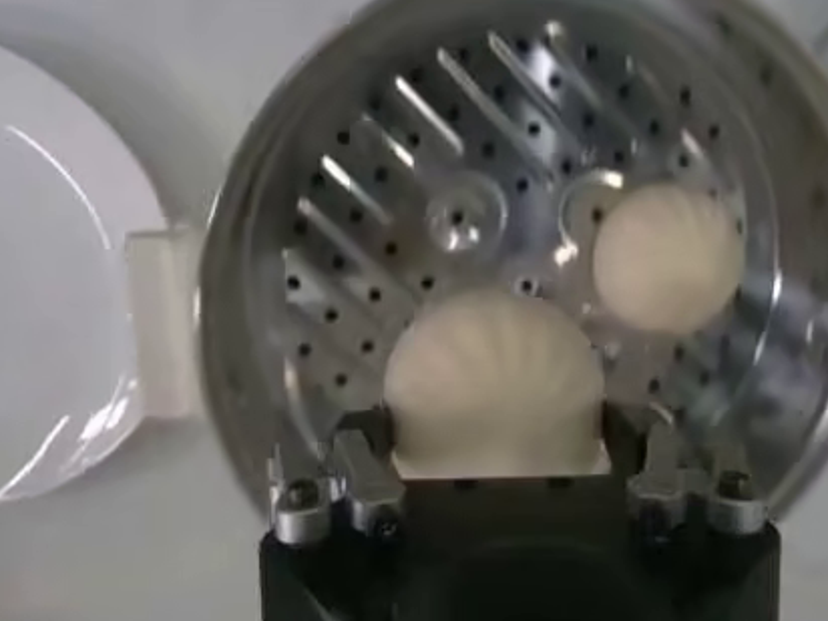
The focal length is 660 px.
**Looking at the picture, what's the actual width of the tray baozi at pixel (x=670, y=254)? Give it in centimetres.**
~7.2 centimetres

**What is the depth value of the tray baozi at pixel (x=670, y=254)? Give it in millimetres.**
~311 millimetres

